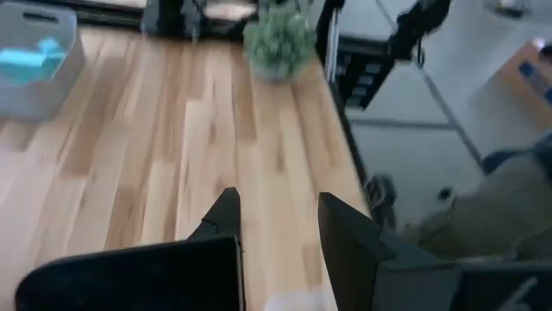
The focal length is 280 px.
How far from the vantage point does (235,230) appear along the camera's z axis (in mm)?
70

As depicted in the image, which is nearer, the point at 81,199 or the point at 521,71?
the point at 81,199

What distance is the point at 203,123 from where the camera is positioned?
0.523m

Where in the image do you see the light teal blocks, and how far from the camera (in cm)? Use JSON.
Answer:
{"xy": [25, 59], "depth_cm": 44.1}

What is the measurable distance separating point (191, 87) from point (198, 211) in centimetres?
27.3

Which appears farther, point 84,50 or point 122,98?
point 84,50

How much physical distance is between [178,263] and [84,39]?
28.40 inches

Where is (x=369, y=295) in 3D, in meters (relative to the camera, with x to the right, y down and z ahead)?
(0.021, 0.031, 0.063)

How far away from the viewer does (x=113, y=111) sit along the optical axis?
19.55 inches

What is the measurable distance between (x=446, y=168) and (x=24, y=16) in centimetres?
216.2

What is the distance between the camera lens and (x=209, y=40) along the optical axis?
26.49 inches

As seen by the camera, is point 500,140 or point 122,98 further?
point 500,140

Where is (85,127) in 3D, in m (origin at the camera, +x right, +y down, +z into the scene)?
(-0.323, -0.051, 0.465)

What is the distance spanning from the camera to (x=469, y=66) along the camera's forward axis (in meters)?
2.843

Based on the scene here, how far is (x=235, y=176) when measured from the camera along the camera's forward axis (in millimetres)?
474

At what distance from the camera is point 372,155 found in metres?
1.823

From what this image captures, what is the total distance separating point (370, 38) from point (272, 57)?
0.414 m

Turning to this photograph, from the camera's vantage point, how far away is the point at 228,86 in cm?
59.5
